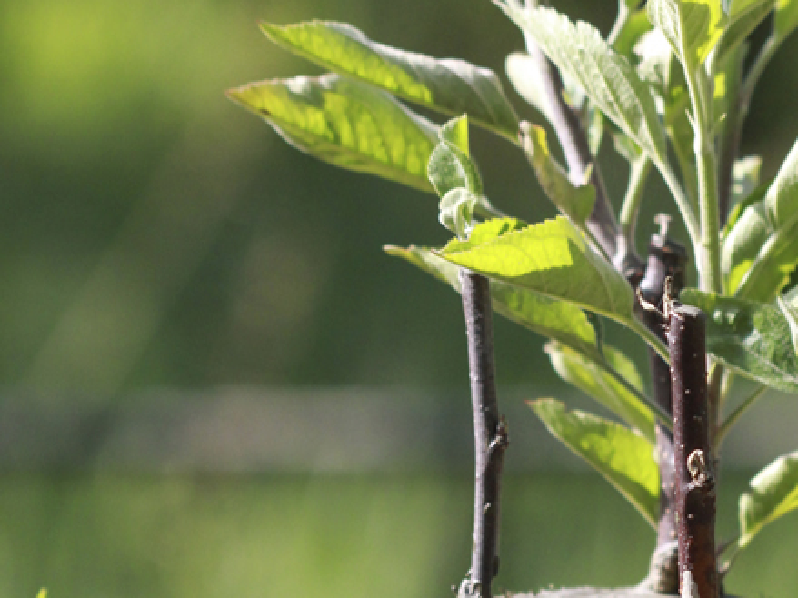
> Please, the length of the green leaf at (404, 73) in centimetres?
5.5 cm
